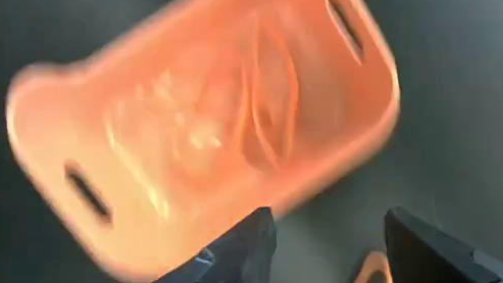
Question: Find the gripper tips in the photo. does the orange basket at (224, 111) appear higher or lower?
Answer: higher

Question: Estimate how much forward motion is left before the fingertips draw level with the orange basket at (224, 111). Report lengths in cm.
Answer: 9.1

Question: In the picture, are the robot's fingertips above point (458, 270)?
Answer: yes

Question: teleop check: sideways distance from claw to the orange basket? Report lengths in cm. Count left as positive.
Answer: 5.4

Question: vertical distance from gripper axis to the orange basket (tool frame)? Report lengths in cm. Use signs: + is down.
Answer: -2.0

